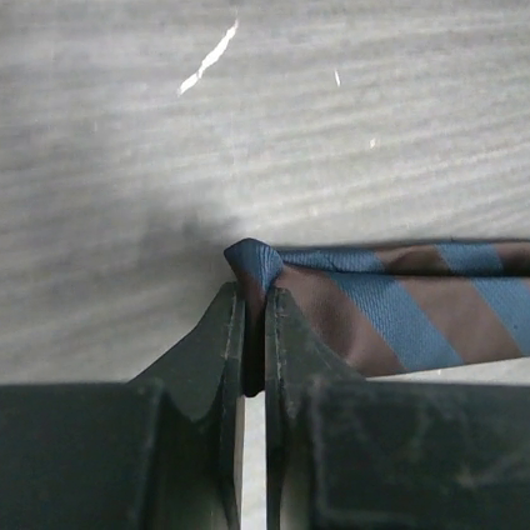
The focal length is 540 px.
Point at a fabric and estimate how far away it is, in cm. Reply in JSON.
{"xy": [414, 308], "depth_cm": 19.1}
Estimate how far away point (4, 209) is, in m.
0.129
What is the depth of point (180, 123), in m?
0.145
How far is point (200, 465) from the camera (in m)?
0.058
